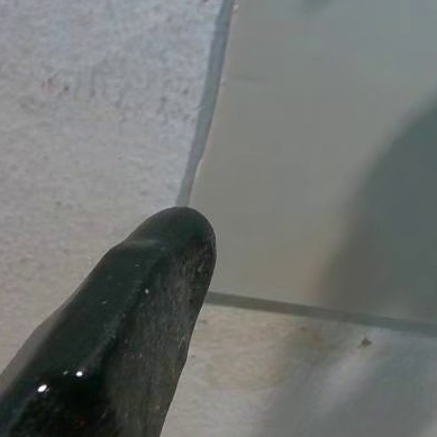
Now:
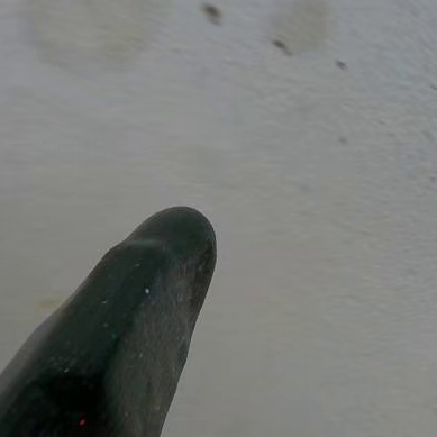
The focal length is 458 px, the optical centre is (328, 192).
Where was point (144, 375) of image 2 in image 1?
on the gripper
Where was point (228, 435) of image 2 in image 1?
out of view
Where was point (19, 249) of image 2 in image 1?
out of view
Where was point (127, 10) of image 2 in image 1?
out of view
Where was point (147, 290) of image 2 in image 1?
on the gripper
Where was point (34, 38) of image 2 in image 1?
out of view
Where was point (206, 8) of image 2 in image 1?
out of view
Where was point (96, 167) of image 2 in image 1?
out of view
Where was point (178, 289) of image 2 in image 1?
on the gripper
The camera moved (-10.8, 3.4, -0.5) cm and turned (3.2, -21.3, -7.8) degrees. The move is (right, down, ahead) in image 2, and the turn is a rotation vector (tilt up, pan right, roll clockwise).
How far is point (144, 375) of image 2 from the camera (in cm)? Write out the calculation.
Same point in image 1: it moves with the camera, so can't triangulate
Estimated depth ≈ 6.7 cm
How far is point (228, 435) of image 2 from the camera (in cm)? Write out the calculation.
Same point in image 1: out of view, so can't triangulate
Estimated depth ≈ 29.5 cm
